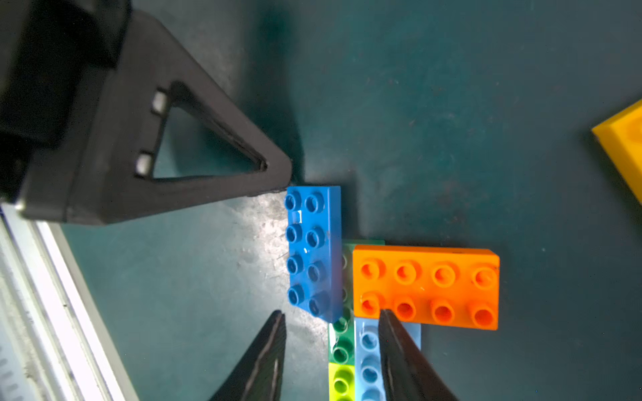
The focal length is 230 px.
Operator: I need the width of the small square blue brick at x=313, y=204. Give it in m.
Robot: 0.029 meters
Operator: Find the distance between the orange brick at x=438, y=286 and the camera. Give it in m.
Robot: 0.102 meters
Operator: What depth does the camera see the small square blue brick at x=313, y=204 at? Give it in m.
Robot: 0.120 meters
